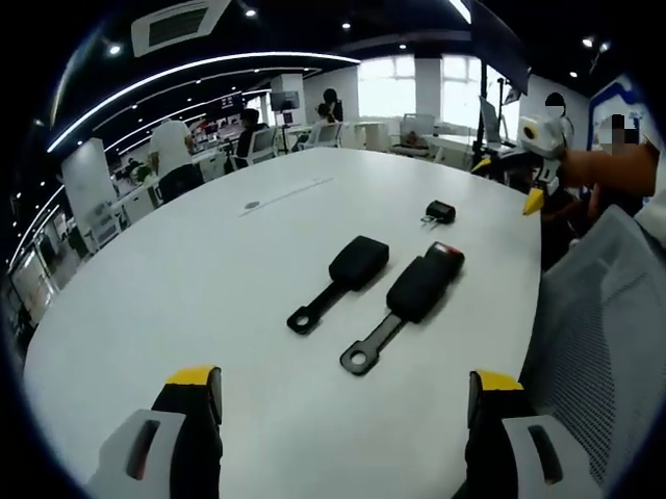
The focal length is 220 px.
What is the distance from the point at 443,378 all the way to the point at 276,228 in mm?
356

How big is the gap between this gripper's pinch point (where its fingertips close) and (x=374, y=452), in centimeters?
8.8

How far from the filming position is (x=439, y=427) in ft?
0.429

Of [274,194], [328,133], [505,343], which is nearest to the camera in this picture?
[505,343]

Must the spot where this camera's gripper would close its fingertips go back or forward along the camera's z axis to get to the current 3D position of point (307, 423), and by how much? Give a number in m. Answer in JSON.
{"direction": "forward", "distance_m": 0.029}

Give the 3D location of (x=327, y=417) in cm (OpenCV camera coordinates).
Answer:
(-1.2, 12.4, 14.9)

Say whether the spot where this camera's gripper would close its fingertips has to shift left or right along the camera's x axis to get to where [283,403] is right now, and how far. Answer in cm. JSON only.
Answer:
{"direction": "left", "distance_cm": 5.4}

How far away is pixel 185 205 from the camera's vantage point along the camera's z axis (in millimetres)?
587

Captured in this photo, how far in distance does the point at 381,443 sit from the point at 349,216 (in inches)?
14.19

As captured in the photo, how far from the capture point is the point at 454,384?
160 millimetres

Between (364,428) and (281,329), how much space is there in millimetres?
132

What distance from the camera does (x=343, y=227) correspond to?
37.8 centimetres

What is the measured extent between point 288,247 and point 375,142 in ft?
11.549

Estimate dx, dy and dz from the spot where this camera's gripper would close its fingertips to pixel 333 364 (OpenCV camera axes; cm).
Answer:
(-1.1, 3.3, 7.3)

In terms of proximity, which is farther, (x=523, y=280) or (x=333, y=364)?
(x=523, y=280)

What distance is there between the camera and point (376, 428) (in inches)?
5.45

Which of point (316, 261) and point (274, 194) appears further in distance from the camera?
point (274, 194)

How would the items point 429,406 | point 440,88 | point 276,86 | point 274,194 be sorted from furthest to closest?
point 276,86, point 440,88, point 274,194, point 429,406

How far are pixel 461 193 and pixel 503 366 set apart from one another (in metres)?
0.468

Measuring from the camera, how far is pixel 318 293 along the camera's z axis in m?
0.260

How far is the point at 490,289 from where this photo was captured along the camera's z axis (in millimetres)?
244

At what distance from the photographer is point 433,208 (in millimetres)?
378

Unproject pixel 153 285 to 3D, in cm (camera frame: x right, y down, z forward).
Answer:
(-33.2, 3.5, 28.1)

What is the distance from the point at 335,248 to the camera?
12.93 inches

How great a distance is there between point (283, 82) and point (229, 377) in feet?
18.686

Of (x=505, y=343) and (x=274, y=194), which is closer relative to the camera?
(x=505, y=343)

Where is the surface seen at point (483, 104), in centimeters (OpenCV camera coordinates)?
(65.0, -74.1, 65.0)
